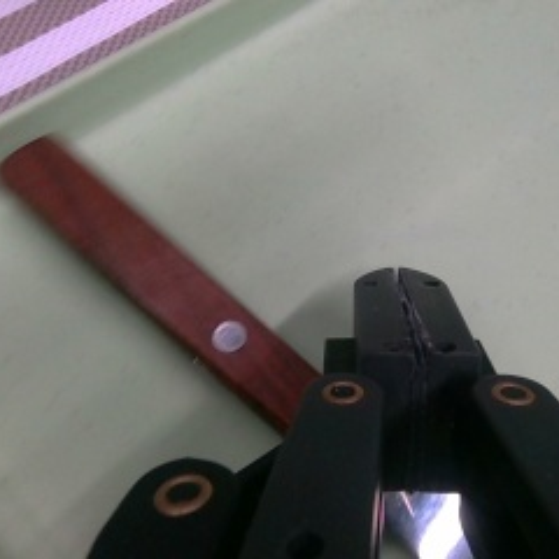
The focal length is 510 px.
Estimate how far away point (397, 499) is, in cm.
8.1
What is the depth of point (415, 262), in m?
0.121
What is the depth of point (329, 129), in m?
0.132
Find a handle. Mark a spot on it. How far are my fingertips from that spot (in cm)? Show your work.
Where the fingertips would meet: at (397, 308), depth ≈ 11.2 cm
Handle: at (164, 280), depth ≈ 10.7 cm
Ahead = object depth - fingertip depth = 10.7 - 11.2 = -0.5 cm
Right of the fingertips ≈ -5.0 cm
Down from the fingertips ≈ -0.6 cm
Distance = sqrt(ahead^2 + right^2 + down^2) = sqrt((-0.5)^2 + (-5.0)^2 + (-0.6)^2) = 5.1 cm
